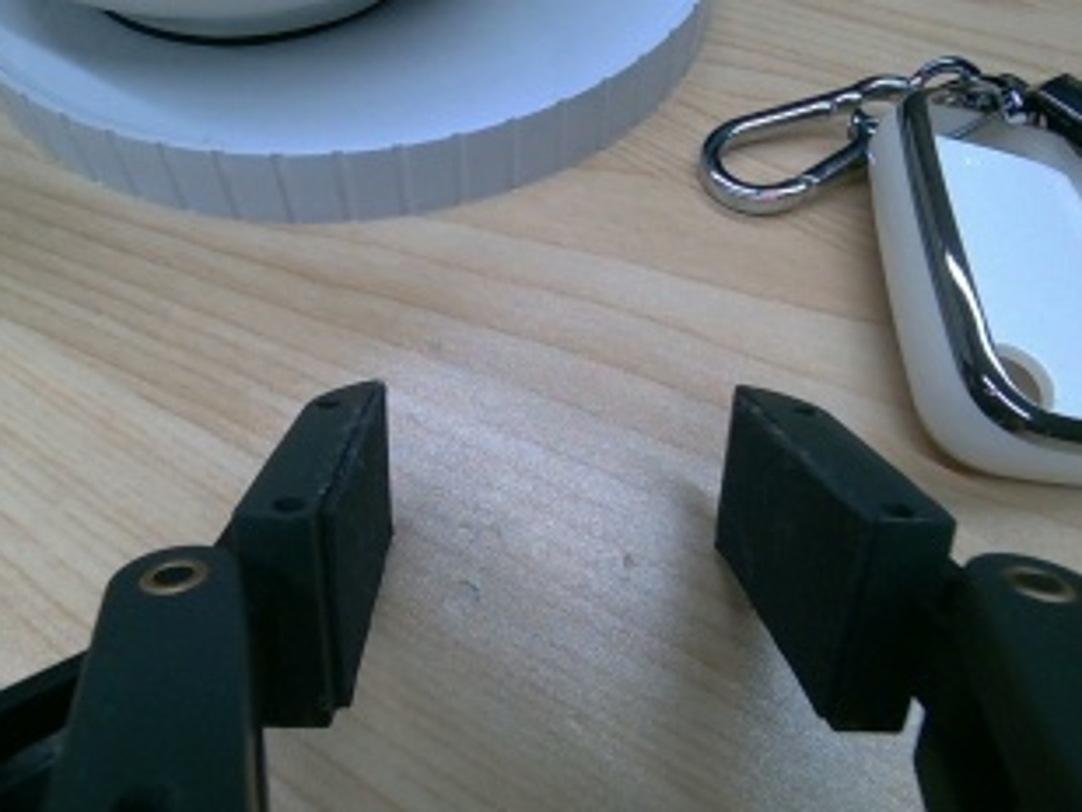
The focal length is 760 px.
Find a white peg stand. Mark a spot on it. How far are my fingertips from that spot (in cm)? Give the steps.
Where the fingertips would meet: pixel (556, 464), depth ≈ 11.2 cm
White peg stand: pixel (390, 113), depth ≈ 13.2 cm
Forward = object depth − fingertip depth = 13.2 − 11.2 = 2.0 cm
Right of the fingertips ≈ -2.7 cm
Down from the fingertips ≈ -6.0 cm
Straight-line distance = √(forward² + right² + down²) = √(2.0² + (-2.7)² + (-6.0)²) = 6.9 cm
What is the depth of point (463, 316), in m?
0.127
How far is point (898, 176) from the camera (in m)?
0.122
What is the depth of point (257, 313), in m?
0.127
